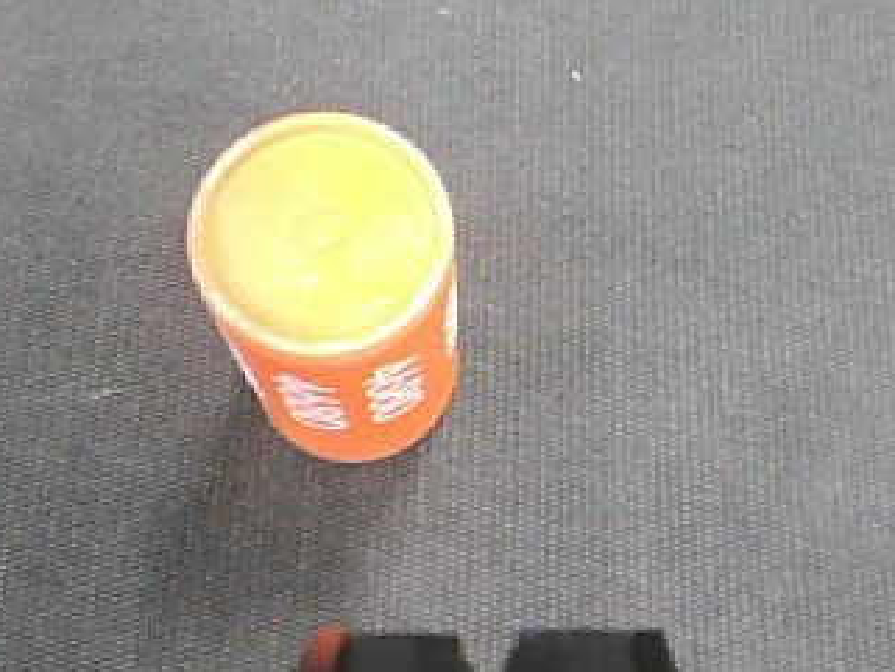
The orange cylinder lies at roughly 0.232 m from the camera.
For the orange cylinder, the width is 0.044 m.
